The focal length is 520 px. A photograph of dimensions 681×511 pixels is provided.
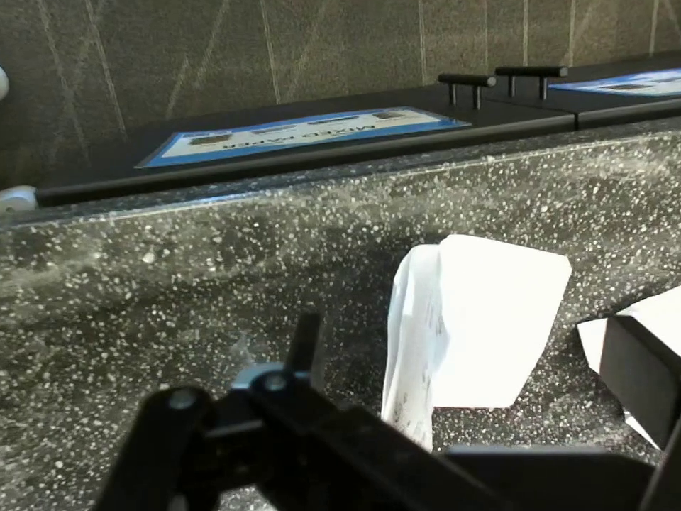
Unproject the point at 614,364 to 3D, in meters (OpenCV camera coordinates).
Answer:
(0.080, 0.032, 0.149)

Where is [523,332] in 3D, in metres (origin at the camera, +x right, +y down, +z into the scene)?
(0.097, 0.041, 0.269)

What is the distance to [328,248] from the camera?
0.883 feet

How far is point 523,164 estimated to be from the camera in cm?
27.0

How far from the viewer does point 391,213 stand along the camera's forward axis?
0.880 ft

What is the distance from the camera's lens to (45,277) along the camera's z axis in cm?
25.3

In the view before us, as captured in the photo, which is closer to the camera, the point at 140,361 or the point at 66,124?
the point at 140,361

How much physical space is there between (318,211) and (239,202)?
1.52 inches

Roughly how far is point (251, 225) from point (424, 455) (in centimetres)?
18.9

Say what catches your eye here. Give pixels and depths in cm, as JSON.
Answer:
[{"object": "counter", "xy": [159, 297], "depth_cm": 26.4}, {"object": "paper", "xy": [498, 319], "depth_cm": 26.4}]

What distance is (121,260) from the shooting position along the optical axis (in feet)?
0.837

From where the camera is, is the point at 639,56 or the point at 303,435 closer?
the point at 303,435

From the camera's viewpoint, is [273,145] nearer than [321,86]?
Yes

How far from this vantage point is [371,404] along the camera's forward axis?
30.5 centimetres

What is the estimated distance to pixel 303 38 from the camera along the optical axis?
3.386 feet

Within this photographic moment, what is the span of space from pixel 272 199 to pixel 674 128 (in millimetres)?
224

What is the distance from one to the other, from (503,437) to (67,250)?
27.4cm

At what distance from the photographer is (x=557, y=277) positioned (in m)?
0.258
